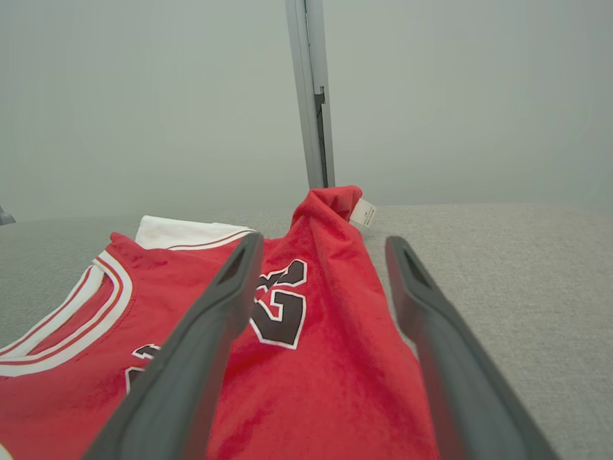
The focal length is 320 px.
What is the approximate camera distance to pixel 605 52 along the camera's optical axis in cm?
49.9

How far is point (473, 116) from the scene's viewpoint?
60.3 centimetres

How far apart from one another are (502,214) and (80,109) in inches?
35.93

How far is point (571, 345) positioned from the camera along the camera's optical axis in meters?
0.203

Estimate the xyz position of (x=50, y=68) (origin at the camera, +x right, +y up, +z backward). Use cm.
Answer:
(-58.5, 36.8, -72.0)

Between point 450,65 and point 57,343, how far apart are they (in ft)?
2.284

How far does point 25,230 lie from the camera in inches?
20.87

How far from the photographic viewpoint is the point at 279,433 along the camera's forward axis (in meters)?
0.182

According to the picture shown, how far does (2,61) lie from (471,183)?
3.672 feet

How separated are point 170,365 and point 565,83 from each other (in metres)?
0.763

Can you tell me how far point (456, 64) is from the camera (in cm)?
56.5

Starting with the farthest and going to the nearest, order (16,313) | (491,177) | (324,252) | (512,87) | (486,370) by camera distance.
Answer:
(491,177), (512,87), (16,313), (324,252), (486,370)

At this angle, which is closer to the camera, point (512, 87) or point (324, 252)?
point (324, 252)

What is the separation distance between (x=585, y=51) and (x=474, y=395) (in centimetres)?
73.7

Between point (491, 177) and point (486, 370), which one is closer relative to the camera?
point (486, 370)

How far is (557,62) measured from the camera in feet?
1.724

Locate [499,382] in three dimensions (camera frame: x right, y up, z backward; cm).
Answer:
(3.9, -3.1, -6.1)

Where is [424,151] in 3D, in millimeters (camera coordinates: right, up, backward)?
(255, 171, -658)

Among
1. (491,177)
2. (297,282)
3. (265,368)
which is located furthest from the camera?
(491,177)

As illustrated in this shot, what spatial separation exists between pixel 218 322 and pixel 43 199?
3.719 ft

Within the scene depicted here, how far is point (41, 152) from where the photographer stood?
0.843m

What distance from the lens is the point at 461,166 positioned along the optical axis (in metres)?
0.657
